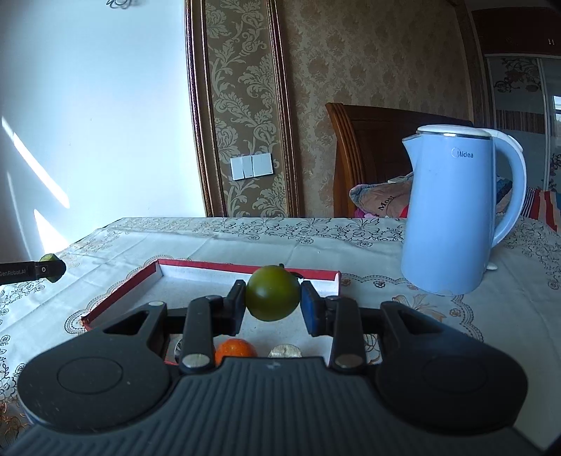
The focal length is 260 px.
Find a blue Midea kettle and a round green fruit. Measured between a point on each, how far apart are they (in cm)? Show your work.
Blue Midea kettle: at (451, 232), depth ≈ 29.2 cm
Round green fruit: at (271, 290), depth ≈ 12.8 cm
Gap in the image plane ≈ 24.1 cm
Depth gap = 29.2 - 12.8 = 16.4 cm
Total distance = sqrt(gap in the image plane^2 + depth gap^2) = sqrt(24.1^2 + 16.4^2) = 29.2 cm
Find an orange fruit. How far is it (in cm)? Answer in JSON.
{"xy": [234, 347], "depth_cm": 23.6}
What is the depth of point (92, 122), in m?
0.804
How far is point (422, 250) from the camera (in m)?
0.329
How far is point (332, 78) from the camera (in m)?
1.164
